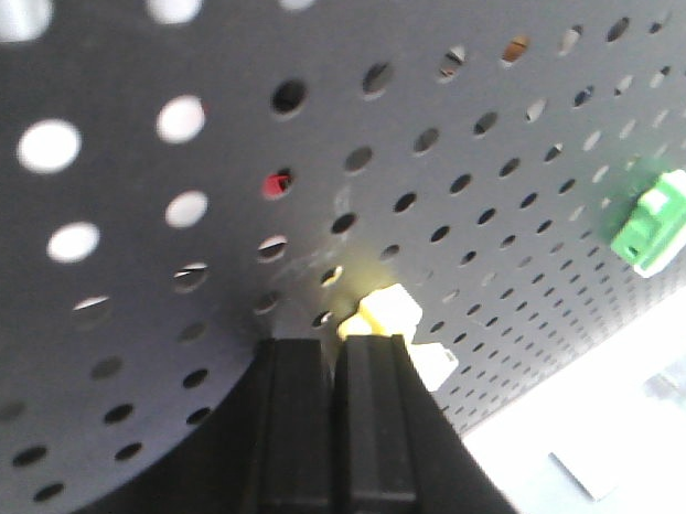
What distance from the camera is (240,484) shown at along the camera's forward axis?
6.8 cm

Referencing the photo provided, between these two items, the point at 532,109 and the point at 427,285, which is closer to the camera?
the point at 532,109

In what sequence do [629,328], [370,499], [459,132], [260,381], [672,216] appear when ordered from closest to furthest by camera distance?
1. [370,499]
2. [260,381]
3. [459,132]
4. [672,216]
5. [629,328]

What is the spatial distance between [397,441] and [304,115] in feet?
0.172

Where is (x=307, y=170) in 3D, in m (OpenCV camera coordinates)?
(-0.007, -0.016, 0.098)

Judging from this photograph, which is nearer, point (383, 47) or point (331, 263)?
point (383, 47)

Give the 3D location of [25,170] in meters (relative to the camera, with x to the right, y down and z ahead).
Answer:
(-0.041, -0.011, 0.070)

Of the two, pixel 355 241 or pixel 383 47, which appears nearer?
pixel 383 47

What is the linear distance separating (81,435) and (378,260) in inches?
2.94

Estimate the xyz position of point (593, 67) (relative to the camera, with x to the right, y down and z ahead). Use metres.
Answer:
(0.058, -0.044, 0.126)

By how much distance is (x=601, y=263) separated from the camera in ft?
0.768

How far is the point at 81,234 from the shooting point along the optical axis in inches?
3.21

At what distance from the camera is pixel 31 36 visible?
0.197ft

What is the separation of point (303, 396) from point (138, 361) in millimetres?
39

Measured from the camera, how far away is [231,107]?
80 millimetres

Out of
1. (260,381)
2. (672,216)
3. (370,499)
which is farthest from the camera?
(672,216)

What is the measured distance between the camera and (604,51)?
0.407 ft

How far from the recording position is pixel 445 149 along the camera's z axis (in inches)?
4.60

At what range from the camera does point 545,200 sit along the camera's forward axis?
0.162 meters

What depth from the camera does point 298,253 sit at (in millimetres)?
114

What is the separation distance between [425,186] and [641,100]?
0.245 feet

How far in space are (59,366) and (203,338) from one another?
0.028m

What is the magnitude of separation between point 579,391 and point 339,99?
0.336 meters
